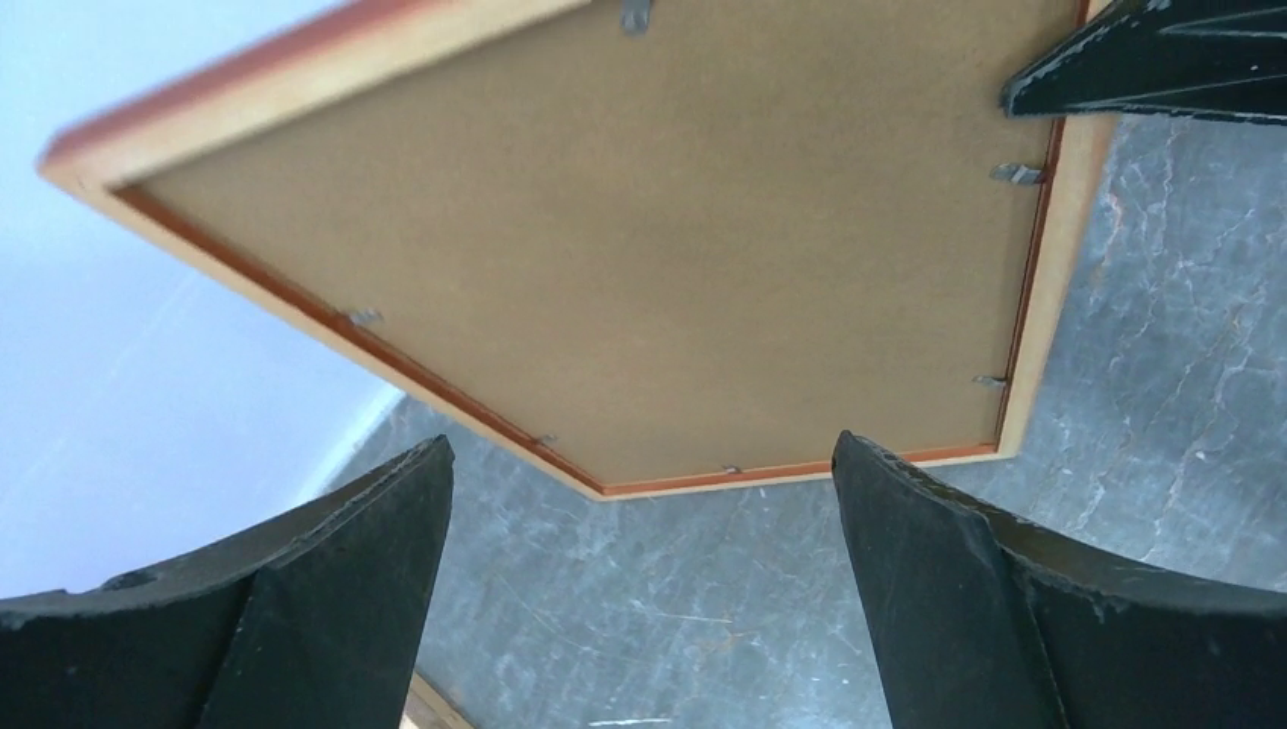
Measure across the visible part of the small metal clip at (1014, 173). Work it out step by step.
True size ≈ 1.8 cm
Edge pixels: (990, 173), (1043, 173)
Size in pixels = 1043 - 990 = 53 px
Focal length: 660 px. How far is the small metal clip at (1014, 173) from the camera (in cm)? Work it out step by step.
Distance from the camera = focal length × true size / size in pixels = 660 × 1.8 / 53 = 22.4 cm
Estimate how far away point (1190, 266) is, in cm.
46.4
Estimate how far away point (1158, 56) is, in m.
0.163
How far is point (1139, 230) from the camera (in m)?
0.482
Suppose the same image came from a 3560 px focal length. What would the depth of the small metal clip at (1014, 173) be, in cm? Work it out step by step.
Distance from the camera = focal length × true size / size in pixels = 3560 × 1.8 / 53 = 120.9 cm
